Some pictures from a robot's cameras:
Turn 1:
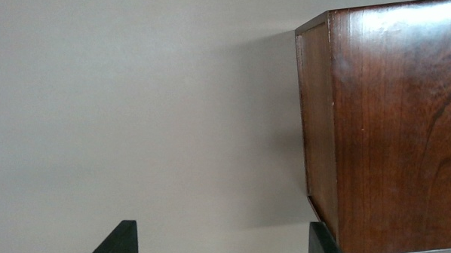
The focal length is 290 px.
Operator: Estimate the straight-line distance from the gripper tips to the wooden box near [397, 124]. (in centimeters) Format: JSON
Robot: {"answer_cm": 30.7}
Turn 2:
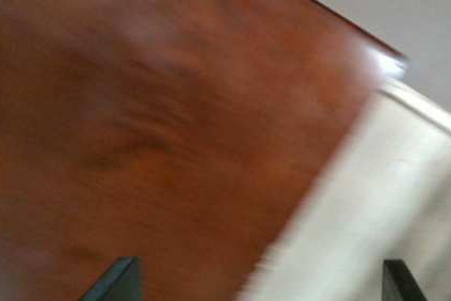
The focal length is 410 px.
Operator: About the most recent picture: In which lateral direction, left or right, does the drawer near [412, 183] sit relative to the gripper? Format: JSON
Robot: {"answer": "right"}
